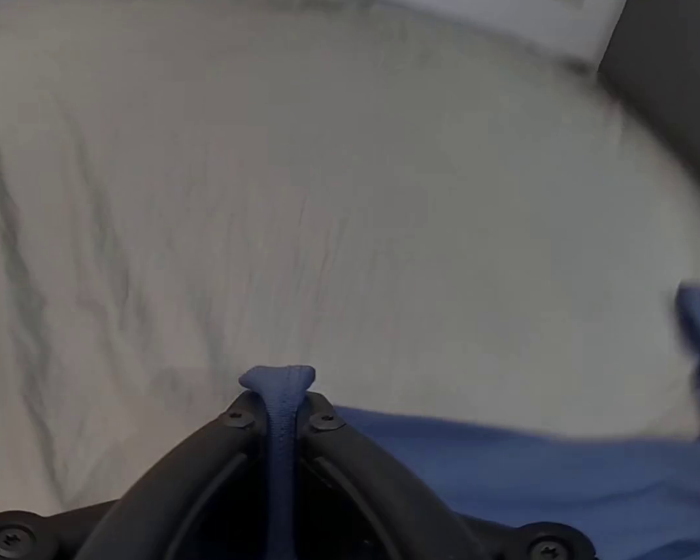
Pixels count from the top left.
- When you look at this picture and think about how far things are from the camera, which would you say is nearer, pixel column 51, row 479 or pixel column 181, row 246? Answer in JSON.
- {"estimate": "pixel column 51, row 479"}
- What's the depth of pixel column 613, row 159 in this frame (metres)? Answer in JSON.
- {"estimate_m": 0.547}
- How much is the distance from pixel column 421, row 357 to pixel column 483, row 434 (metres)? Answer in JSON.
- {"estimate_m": 0.061}
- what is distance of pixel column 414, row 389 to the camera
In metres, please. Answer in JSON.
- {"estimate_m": 0.209}
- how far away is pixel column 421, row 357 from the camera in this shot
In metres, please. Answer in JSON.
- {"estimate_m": 0.222}
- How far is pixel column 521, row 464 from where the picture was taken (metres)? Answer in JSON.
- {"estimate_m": 0.195}
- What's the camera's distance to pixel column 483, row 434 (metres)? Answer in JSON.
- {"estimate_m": 0.203}
